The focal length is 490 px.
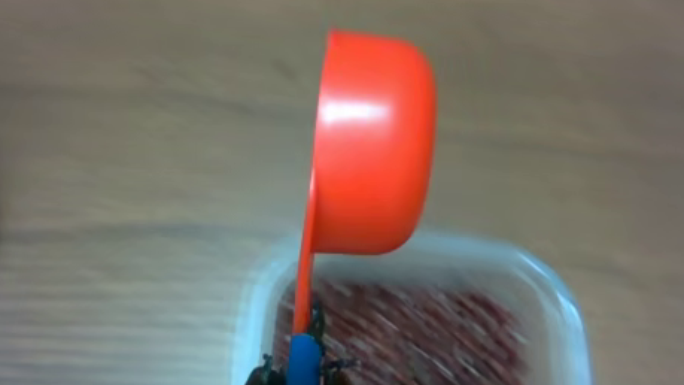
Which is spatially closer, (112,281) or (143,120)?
(112,281)

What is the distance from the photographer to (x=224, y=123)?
1.120 ft

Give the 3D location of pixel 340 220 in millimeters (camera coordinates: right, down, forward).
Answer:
(-1, 7, 119)

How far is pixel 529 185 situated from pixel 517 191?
0.034ft

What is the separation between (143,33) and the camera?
366 mm

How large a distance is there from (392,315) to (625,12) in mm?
321

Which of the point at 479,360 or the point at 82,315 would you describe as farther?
the point at 82,315

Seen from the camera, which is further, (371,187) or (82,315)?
(82,315)

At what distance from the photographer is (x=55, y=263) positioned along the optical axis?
29.4 centimetres

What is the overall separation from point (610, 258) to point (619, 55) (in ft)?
0.55

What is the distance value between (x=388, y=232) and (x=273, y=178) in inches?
8.40

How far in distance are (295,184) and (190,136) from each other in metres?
0.08

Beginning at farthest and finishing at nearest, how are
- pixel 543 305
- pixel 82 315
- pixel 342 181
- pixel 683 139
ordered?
1. pixel 683 139
2. pixel 82 315
3. pixel 543 305
4. pixel 342 181

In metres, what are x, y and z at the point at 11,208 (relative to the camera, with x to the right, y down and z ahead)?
(-0.219, 0.010, 0.306)

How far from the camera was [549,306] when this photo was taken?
0.24 meters

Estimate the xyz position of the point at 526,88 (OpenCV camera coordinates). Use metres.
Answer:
(0.136, -0.076, 0.371)

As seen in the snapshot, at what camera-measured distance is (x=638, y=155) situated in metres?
0.35

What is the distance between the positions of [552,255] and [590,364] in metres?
0.07

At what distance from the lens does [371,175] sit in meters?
0.12

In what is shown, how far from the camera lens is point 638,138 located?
36.1 cm

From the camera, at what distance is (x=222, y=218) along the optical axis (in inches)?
12.36

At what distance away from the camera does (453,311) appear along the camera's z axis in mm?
272

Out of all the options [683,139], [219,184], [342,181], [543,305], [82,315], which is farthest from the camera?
[683,139]
